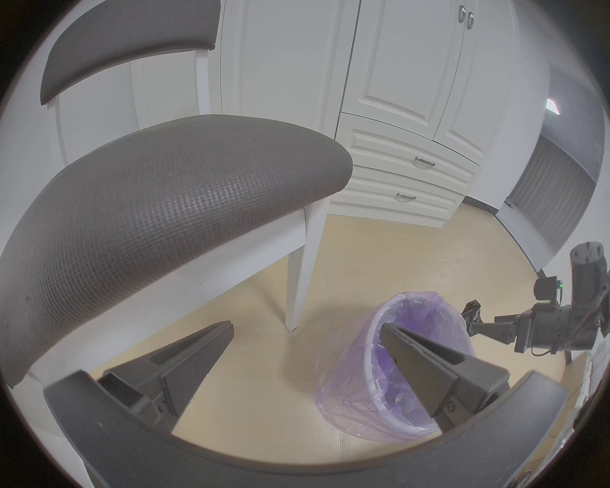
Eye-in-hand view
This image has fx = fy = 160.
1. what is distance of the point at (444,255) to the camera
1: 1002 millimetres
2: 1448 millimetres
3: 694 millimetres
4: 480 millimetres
3: 694 millimetres
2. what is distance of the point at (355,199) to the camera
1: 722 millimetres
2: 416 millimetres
1: 722 millimetres
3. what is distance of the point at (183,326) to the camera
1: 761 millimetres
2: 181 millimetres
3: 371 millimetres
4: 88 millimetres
3: 371 millimetres
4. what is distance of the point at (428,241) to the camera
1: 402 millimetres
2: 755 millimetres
2: 755 millimetres
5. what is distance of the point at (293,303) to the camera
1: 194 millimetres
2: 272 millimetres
2: 272 millimetres
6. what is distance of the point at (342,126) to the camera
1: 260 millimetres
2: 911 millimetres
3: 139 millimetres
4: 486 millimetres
4: 486 millimetres
